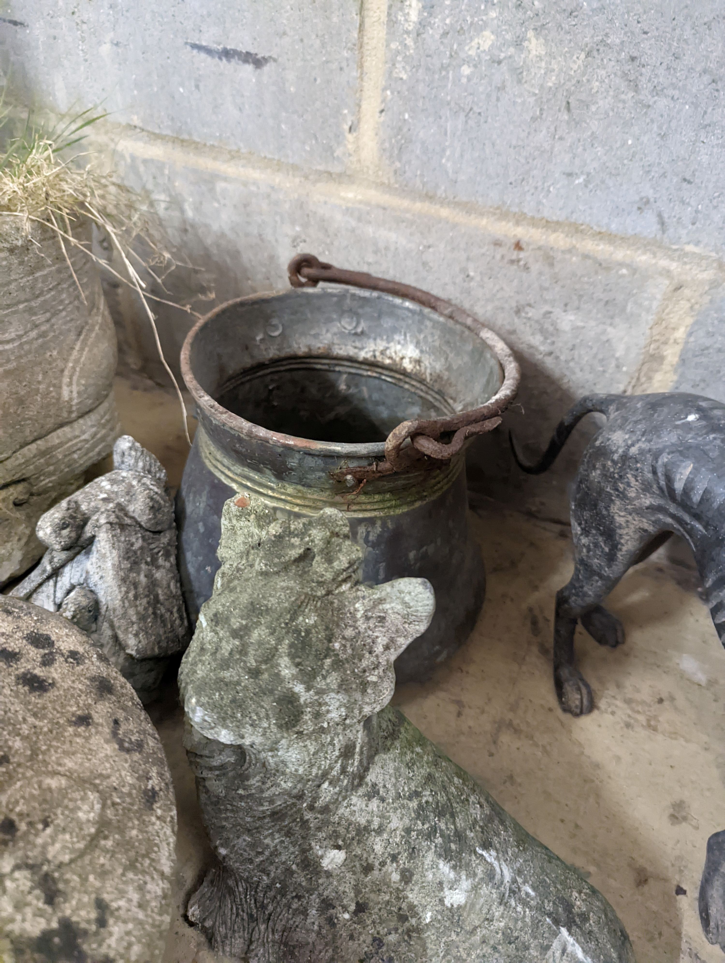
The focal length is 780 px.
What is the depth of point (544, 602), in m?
0.636
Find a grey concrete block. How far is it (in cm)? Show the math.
Location: (434, 255)
Edge pixels: (126, 174), (634, 367)
Apparent size = √((634 − 126)² + (367 − 174)²) = 543 px
Real size ≈ 41.7 cm
Distance = focal length × real size / apparent size = 780 × 41.7 / 543 = 59.9 cm
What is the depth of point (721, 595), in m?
0.435
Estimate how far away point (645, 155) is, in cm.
49.6
